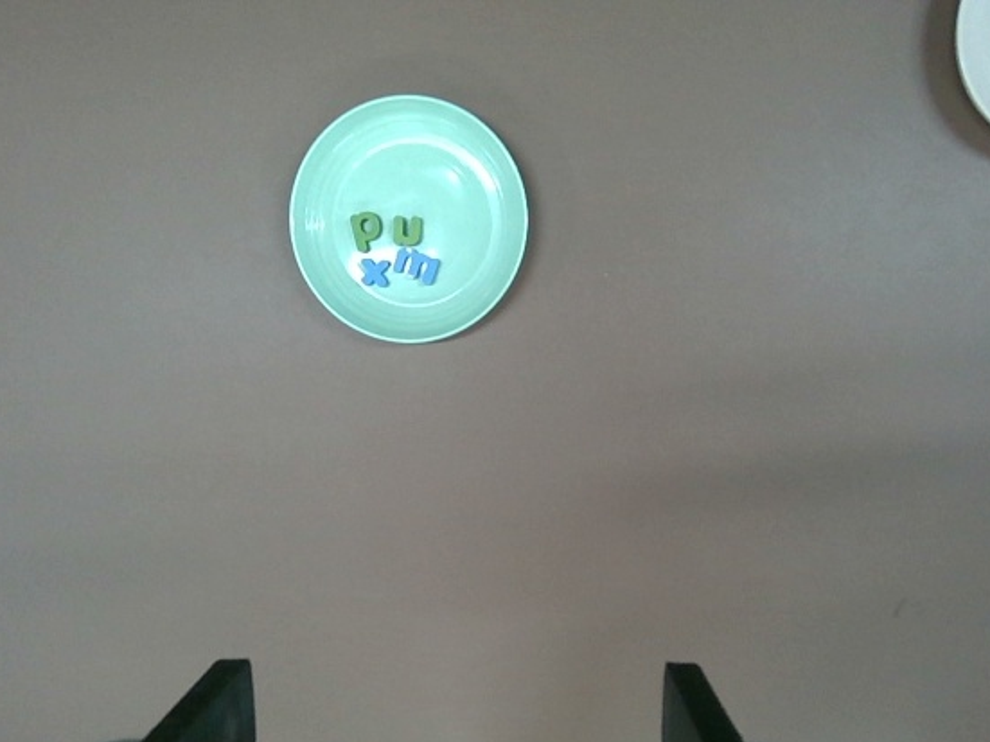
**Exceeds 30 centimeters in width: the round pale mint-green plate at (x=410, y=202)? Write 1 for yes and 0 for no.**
0

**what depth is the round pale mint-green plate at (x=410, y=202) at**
23.4 inches or so.

